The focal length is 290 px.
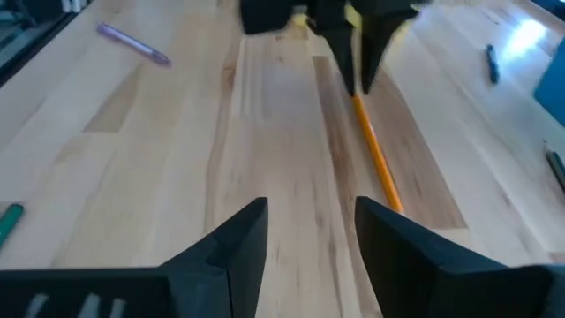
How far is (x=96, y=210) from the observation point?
19.4 cm

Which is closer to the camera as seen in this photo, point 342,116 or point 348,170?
point 348,170

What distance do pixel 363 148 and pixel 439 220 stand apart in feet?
0.262

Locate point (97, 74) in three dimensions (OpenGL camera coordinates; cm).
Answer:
(-20.2, 9.0, -29.9)

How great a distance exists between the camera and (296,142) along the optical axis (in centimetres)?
24.5

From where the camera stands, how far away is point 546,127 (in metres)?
0.271

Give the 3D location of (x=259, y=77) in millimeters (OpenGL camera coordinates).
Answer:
(-31, 89, -308)

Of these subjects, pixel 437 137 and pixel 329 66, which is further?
pixel 329 66

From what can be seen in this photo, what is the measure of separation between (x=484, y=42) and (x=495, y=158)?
230 millimetres

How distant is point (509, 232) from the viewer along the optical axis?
7.70 inches

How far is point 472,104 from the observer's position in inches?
11.46

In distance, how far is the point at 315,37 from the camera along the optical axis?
374 mm

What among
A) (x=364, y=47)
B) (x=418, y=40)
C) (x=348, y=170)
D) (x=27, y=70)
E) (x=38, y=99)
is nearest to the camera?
(x=348, y=170)

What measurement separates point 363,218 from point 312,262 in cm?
9.3

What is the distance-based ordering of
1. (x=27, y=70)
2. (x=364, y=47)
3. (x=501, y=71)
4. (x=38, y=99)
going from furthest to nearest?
(x=501, y=71), (x=27, y=70), (x=38, y=99), (x=364, y=47)

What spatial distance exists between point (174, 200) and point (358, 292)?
0.136 metres

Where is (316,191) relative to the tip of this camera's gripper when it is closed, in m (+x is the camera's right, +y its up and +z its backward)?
(0.011, -0.005, -0.104)

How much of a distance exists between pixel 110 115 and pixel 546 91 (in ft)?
1.398

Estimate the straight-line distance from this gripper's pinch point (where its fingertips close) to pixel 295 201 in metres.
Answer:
0.097

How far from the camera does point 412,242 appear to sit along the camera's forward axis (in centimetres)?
6.9

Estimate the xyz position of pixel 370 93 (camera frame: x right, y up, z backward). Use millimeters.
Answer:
(86, 69, -297)

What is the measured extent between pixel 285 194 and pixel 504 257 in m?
0.149

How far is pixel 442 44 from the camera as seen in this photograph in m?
0.376

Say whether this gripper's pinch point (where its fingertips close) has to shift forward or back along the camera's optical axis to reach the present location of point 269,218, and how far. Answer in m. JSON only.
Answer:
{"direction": "forward", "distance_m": 0.087}

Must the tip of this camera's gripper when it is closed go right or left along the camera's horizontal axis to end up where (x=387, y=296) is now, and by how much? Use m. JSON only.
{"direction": "right", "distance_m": 0.017}

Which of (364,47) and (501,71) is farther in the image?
(501,71)

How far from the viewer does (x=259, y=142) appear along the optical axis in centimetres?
24.3
